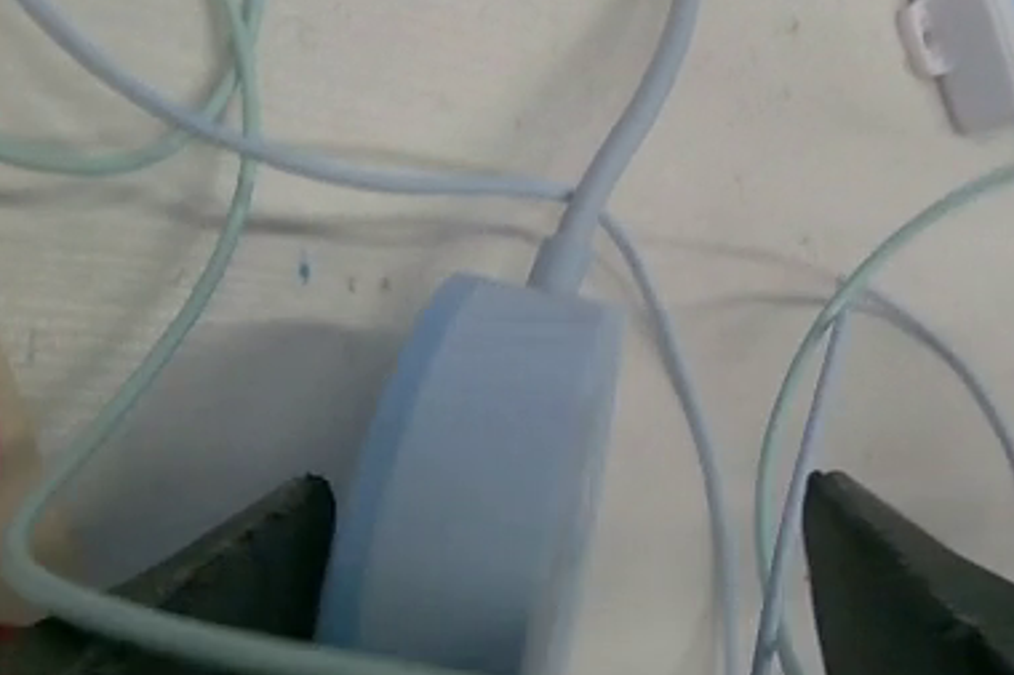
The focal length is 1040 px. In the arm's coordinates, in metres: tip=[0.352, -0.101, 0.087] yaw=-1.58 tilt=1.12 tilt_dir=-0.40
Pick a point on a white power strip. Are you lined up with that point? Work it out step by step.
White power strip: at (980, 22)
Where the gripper would land if lowered straight down: (570, 489)
Error right in the image ≈ 0.211 m
Error up in the image ≈ 0.152 m
Image right, in the arm's axes = (cos(yaw), sin(yaw)) = (cos(-1.58), sin(-1.58)) = (-0.009, -1.000)
Image up, in the arm's axes = (-sin(yaw), cos(yaw)) = (1.000, -0.009)
Move = error right × image right + error up × image up = 0.211 × (-0.009, -1.000) + 0.152 × (1.000, -0.009) = (0.150, -0.212) m
New position = tip + move = (0.352, -0.101) + (0.150, -0.212) = (0.502, -0.313) m
Distance to move = √(0.150² + (-0.212)²) = 0.260 m
Lined up (within 0.02 m)? 0.260 ≥ 0.02, so no
